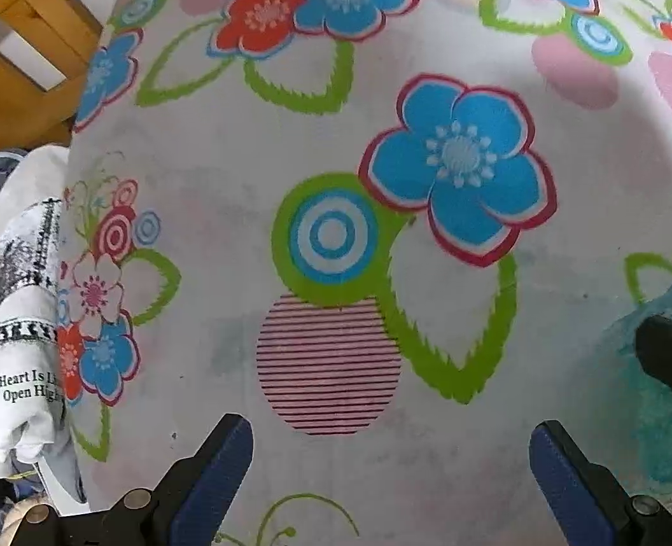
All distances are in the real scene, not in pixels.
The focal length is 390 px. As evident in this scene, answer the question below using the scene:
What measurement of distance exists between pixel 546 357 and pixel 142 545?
151 millimetres

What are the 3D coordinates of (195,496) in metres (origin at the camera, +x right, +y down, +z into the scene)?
(-0.034, 0.049, 0.074)

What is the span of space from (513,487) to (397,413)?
0.059 metres

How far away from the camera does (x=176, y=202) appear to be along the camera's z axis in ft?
0.576

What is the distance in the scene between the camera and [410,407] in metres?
0.143

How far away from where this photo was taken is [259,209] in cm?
16.8

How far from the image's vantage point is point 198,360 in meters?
0.158

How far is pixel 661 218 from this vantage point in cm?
14.2

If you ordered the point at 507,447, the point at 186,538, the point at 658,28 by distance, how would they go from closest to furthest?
the point at 186,538 → the point at 507,447 → the point at 658,28

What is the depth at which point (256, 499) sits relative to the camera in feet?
0.469

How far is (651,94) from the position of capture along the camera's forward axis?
155 mm

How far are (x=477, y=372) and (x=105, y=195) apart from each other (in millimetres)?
204

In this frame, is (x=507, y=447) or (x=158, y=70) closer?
(x=507, y=447)

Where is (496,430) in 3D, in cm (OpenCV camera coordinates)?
(6.2, 6.2, 13.6)

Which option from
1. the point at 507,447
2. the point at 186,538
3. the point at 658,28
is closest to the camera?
the point at 186,538

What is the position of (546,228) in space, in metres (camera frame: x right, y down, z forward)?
(0.089, -0.021, 0.150)

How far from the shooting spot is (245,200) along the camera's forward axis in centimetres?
17.0

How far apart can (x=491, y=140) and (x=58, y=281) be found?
9.20 inches

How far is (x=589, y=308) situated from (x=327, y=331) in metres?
0.111

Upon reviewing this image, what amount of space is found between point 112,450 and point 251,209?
13.5 centimetres

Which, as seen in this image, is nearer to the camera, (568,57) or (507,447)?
(507,447)

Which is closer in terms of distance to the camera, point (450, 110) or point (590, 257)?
point (590, 257)

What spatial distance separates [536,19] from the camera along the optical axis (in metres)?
0.174
